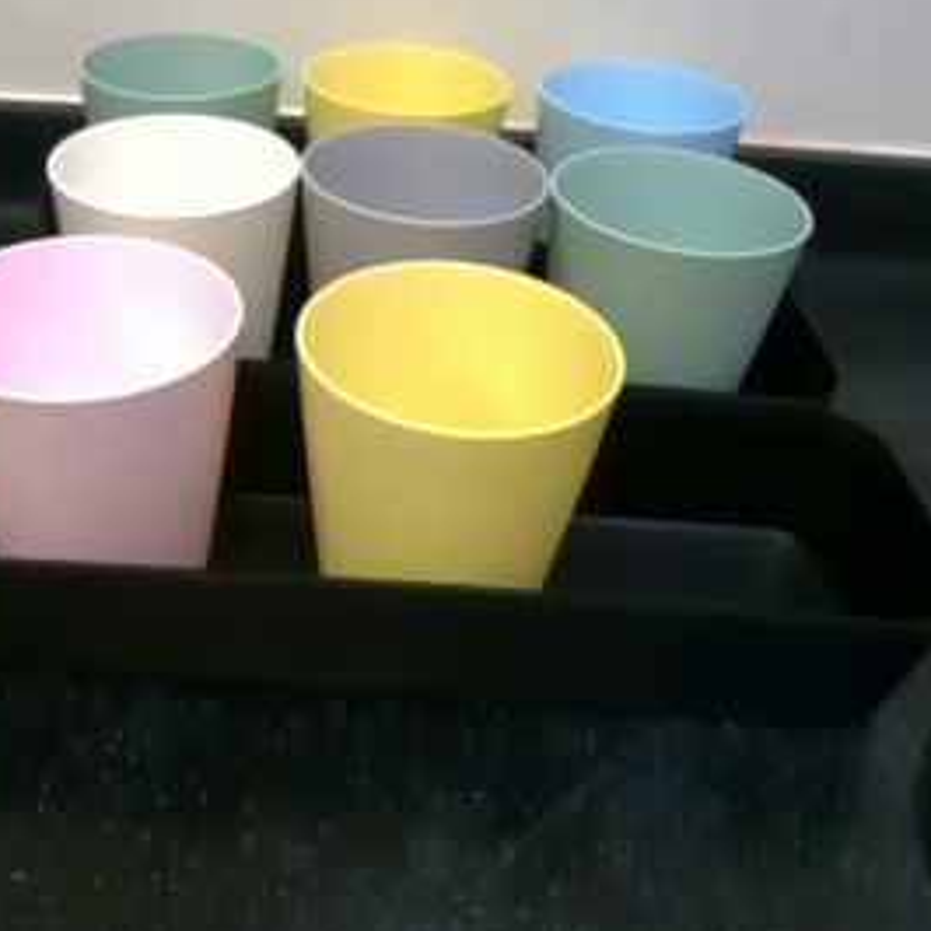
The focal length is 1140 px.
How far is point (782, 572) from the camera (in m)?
0.334
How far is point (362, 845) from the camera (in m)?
0.252
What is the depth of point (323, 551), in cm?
29.5
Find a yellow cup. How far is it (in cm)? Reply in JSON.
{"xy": [460, 358], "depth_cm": 30.4}
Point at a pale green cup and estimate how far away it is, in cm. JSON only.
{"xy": [180, 64], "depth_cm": 45.3}
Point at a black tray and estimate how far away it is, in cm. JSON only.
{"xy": [785, 523], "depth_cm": 34.3}
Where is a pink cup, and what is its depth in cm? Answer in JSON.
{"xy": [78, 327], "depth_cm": 29.9}
